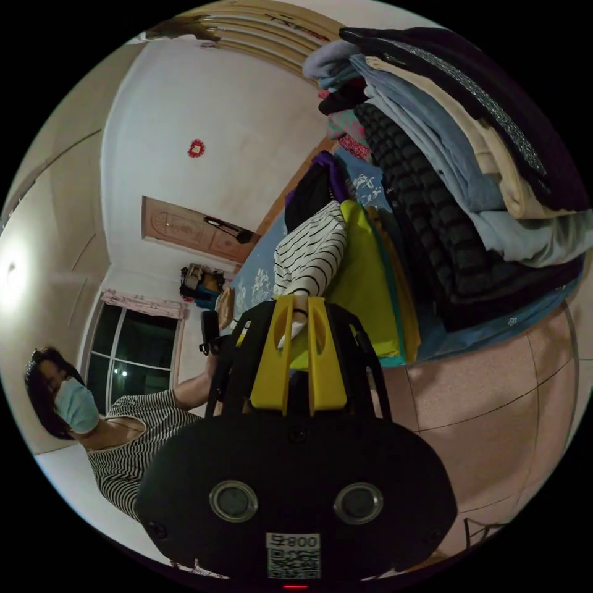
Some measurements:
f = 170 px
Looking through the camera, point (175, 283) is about 5.17 metres away.
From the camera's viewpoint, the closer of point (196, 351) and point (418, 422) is point (418, 422).
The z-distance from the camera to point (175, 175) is 2.36 metres.
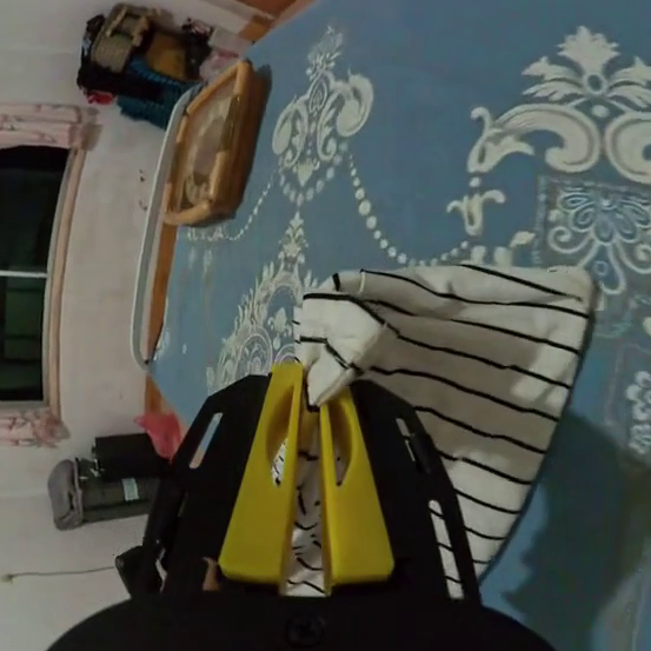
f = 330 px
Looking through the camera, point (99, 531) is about 2.97 metres away.
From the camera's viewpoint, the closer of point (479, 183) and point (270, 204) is point (479, 183).
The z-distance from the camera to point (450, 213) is 0.44 metres.
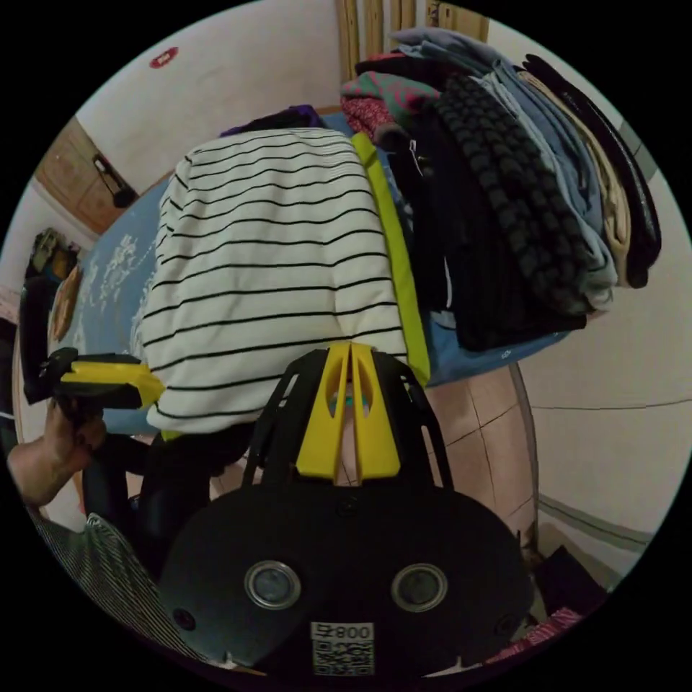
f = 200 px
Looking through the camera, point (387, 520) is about 0.04 metres away.
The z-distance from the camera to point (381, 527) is 0.04 metres.
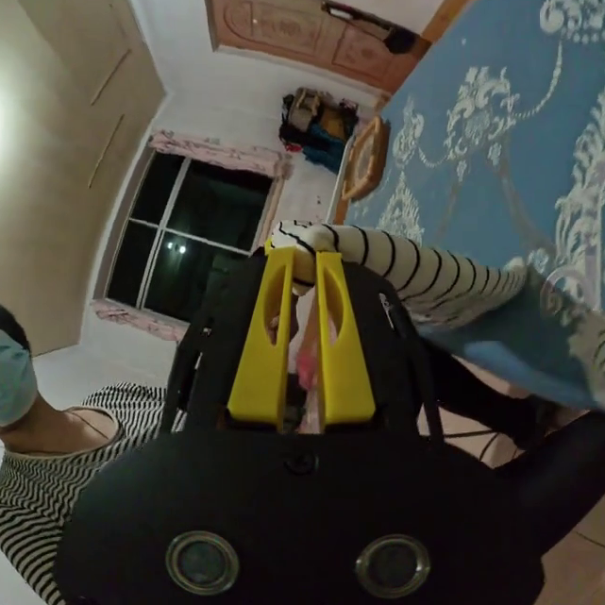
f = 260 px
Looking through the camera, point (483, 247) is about 0.62 metres away.
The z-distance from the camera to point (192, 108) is 4.48 metres.
